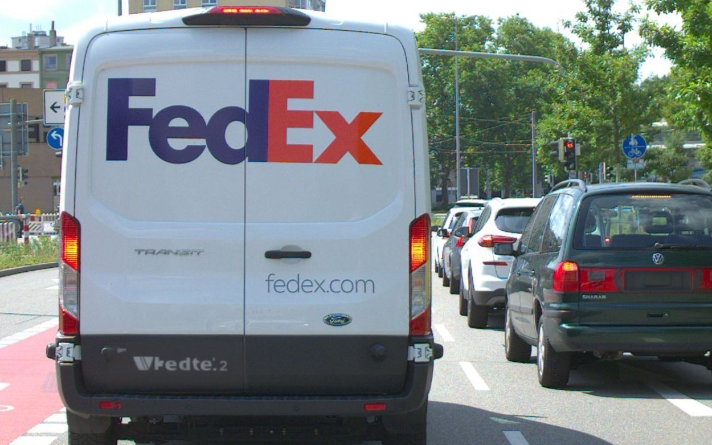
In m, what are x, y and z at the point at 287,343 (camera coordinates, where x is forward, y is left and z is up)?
(9.79, 0.34, -0.60)

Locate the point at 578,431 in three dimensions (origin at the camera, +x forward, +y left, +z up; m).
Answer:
(13.45, -1.53, -1.43)

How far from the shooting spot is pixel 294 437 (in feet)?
35.6

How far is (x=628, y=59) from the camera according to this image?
37.6m

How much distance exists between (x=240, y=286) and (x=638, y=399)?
6625mm

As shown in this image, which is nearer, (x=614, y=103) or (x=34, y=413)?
(x=34, y=413)

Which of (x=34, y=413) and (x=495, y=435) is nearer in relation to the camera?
(x=495, y=435)

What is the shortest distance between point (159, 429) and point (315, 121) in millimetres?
2014

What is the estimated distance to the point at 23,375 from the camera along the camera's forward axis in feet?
57.2

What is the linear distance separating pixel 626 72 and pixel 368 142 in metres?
28.4

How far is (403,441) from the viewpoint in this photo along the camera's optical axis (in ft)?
32.8

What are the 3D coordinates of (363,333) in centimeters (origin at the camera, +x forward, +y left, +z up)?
(984, -4, -55)

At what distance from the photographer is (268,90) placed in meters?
9.91

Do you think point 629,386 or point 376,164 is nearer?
point 376,164

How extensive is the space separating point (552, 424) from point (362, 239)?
453cm

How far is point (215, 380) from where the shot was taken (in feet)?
32.2

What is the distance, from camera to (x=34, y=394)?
1574 centimetres

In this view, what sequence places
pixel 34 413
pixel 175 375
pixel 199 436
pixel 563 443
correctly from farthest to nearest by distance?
pixel 34 413
pixel 563 443
pixel 199 436
pixel 175 375

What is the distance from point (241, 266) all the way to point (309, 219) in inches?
16.5

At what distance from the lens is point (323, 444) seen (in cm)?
1091

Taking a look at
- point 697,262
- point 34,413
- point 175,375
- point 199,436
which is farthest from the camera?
point 697,262

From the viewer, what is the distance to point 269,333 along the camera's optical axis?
9.82 metres

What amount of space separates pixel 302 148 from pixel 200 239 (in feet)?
2.26
